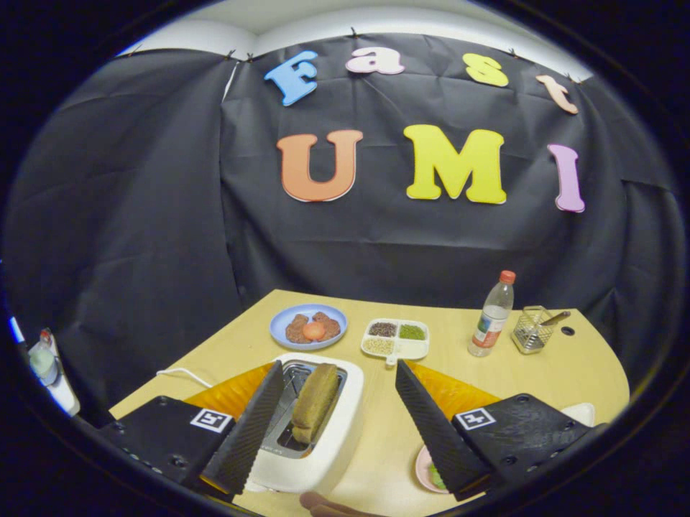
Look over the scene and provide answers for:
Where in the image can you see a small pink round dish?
[420, 467]

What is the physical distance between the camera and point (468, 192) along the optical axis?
0.680 meters

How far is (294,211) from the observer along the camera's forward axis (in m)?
0.813

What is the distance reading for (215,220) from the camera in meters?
0.789

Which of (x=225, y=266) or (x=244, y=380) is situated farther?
(x=225, y=266)

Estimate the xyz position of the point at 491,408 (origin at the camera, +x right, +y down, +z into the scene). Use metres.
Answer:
(0.060, 0.070, 0.059)

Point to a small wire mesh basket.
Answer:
(530, 332)

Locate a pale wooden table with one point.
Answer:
(570, 374)

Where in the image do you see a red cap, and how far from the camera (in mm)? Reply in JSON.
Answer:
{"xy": [508, 277], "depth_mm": 371}

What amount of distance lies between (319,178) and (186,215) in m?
0.506

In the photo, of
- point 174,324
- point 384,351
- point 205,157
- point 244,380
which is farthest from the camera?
point 205,157

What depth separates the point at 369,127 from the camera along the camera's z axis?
2.294 feet

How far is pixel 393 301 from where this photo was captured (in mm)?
814

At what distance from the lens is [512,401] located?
0.192ft

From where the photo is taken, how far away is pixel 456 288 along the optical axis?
0.754 m

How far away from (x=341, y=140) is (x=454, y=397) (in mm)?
863

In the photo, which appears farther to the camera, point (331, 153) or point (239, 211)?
point (239, 211)

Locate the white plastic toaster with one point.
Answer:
(340,438)

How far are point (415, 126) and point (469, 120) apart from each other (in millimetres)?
218

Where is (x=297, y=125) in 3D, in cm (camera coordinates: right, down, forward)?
(-18.7, -59.9, 74.8)

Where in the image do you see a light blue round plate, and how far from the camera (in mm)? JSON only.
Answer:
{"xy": [283, 324], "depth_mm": 564}

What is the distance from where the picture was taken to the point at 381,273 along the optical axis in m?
0.798

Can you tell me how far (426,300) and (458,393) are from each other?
29.45 inches
